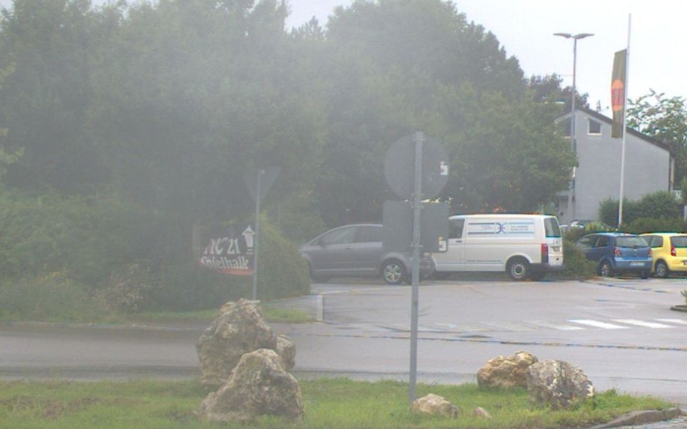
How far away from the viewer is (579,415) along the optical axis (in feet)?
66.2

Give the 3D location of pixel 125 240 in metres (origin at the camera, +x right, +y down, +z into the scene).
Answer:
(-4.27, 0.51, 49.98)

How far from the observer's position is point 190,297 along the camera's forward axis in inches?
1894

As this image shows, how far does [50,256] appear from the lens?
49.8 m

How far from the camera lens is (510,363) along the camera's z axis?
2461 centimetres

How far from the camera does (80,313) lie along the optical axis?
146 feet

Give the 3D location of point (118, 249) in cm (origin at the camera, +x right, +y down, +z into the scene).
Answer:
(-436, 67, 4969)

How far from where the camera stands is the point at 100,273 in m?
49.0

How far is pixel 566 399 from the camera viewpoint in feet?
67.6

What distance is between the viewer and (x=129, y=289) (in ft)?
158

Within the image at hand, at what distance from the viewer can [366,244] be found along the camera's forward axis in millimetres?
65916

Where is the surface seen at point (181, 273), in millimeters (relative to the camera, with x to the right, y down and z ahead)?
(-3077, 1119, 48579)

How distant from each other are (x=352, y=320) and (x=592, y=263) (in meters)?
34.4
